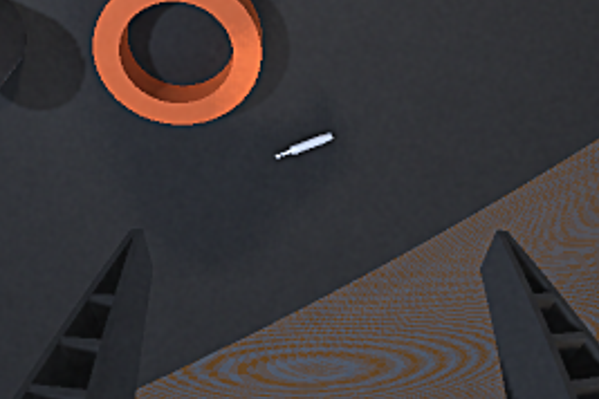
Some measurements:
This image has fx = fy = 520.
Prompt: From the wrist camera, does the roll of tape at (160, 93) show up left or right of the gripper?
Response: Left

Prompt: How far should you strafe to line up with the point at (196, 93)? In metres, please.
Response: Left by 0.067 metres

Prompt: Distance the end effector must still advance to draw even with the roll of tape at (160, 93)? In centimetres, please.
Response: Approx. 23.0 centimetres

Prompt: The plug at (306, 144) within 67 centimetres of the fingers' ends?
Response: Yes

